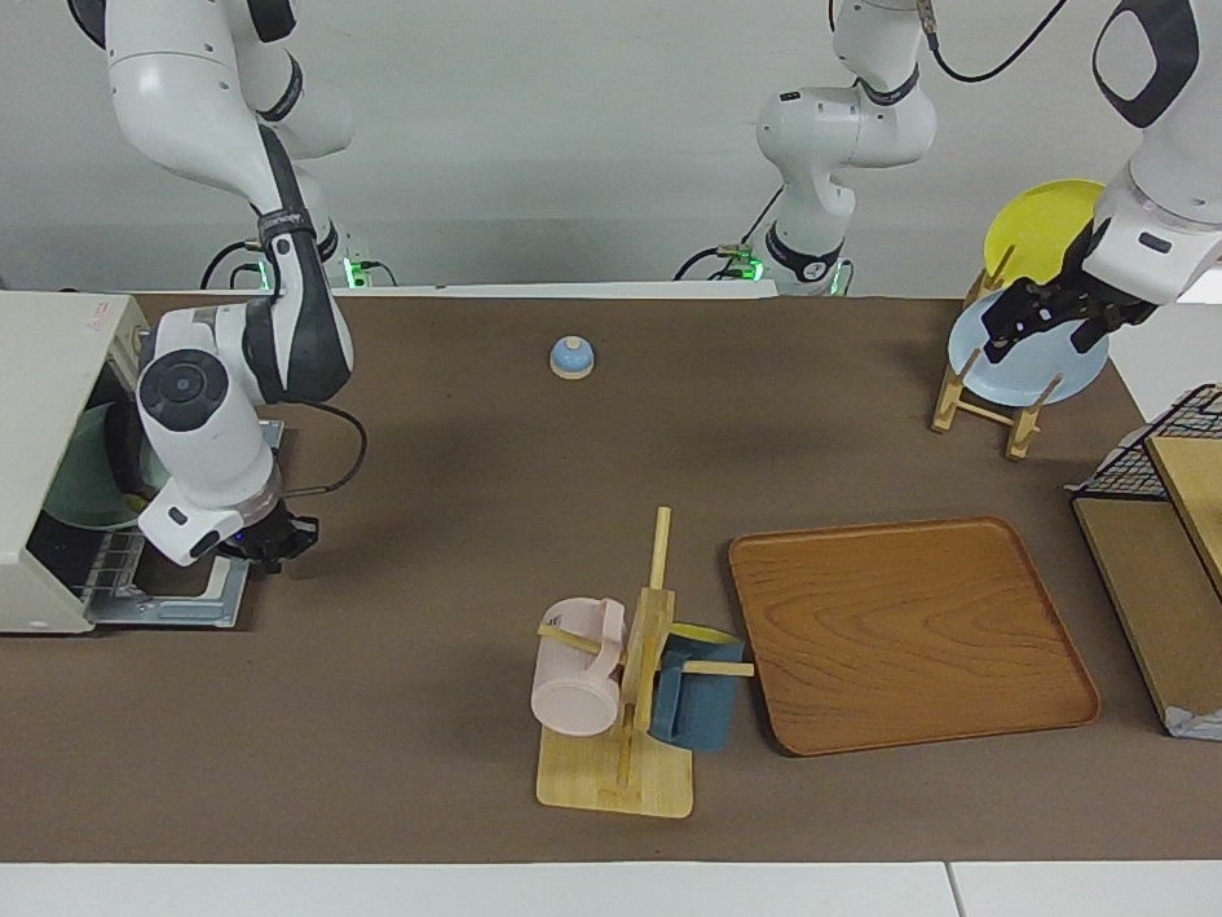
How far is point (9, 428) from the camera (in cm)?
82.6
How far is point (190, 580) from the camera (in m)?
0.946
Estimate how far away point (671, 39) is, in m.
1.553
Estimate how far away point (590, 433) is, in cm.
109.7
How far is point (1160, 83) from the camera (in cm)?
55.2
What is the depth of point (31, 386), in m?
0.862
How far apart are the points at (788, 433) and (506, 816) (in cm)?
61.7
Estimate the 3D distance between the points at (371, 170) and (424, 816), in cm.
140.5
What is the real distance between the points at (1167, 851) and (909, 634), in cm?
30.6
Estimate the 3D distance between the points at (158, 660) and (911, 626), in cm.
86.6
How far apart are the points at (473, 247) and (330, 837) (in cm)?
145.8
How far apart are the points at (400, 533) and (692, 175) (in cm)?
121.0
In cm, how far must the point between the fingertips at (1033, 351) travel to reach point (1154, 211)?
21.6
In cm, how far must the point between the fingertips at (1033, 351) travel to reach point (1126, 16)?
30.1
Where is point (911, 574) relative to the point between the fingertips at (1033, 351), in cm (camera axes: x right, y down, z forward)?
-3.4, 24.8, 19.0
